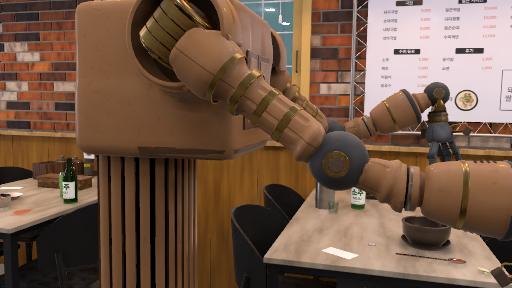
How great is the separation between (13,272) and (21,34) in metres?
1.941

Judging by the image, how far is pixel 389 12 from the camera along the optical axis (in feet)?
7.748

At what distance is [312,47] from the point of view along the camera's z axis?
8.281 feet

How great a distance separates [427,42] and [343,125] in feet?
3.990

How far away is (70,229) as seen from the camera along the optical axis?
178.8 centimetres

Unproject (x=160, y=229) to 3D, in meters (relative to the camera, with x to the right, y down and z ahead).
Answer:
(-0.214, 0.191, 0.989)

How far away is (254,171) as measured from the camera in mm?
2673

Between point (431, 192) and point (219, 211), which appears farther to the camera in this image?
point (219, 211)

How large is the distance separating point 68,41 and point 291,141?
104.91 inches

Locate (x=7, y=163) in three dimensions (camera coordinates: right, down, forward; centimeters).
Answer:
(-177.5, 13.9, 315.6)

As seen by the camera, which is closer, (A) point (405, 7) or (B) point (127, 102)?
(B) point (127, 102)

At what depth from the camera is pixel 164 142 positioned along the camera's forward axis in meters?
0.899

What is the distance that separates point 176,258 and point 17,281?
102.9 centimetres

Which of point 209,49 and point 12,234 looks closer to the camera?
point 209,49

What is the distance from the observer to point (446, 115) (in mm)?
1330

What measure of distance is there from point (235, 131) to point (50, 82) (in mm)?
2544

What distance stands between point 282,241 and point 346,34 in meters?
1.384

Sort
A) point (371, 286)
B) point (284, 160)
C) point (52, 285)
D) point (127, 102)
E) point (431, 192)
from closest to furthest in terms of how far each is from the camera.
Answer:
point (431, 192), point (127, 102), point (371, 286), point (52, 285), point (284, 160)

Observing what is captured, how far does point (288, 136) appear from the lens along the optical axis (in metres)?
0.723

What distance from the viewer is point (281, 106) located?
729mm

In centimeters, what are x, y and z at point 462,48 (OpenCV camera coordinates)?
(106.8, -49.4, 228.4)

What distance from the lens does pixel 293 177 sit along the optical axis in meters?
2.612

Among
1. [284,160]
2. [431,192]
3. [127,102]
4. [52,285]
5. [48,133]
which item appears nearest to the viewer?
[431,192]
